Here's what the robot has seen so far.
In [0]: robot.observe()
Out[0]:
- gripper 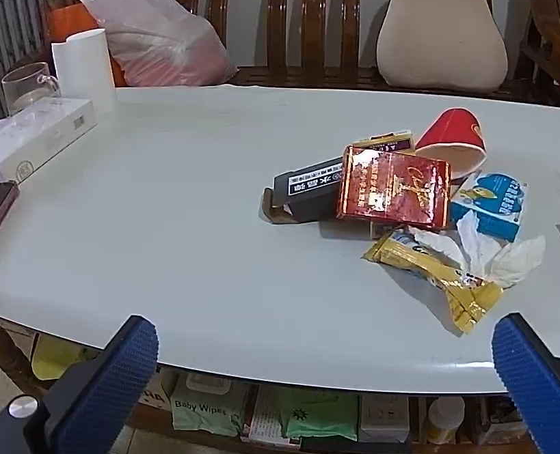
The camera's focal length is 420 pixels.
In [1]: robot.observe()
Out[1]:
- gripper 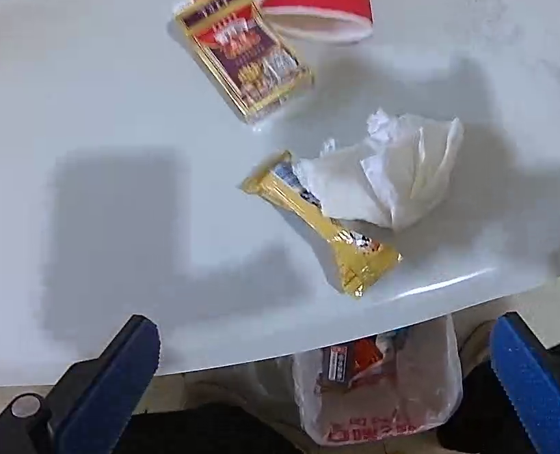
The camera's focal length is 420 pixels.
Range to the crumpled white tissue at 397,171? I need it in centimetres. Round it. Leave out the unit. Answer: 26
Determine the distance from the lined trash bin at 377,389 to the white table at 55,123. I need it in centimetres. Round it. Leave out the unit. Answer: 62
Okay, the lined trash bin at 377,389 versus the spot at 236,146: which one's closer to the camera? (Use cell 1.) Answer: spot at 236,146
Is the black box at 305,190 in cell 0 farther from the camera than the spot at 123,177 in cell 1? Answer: Yep
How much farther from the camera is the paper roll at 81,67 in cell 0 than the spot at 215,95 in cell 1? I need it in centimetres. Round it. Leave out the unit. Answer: 23
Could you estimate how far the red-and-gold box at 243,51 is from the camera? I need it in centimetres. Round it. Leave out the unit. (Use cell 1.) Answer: 29
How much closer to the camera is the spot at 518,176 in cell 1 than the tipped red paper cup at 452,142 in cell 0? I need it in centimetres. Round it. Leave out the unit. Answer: 10
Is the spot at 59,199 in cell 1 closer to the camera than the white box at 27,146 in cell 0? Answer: Yep
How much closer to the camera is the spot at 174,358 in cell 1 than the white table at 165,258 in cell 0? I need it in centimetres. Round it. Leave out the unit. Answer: 7
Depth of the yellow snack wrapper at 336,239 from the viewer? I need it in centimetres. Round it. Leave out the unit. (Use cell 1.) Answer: 24
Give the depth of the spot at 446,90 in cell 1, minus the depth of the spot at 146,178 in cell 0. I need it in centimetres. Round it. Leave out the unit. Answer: -15
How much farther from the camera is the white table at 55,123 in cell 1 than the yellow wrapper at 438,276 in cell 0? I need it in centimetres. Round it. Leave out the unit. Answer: 5
